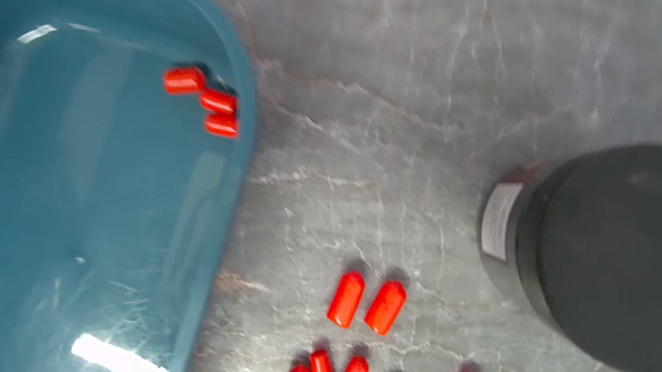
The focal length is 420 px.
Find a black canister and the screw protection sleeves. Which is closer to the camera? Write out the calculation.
Black canister: at (651, 258), depth ≈ 13.0 cm
Screw protection sleeves: at (346, 298), depth ≈ 18.9 cm
Compare the depths: 13.0 < 18.9
Closer to the camera: black canister
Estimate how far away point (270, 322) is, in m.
0.201
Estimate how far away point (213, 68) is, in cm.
20.6
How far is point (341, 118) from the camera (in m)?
0.201
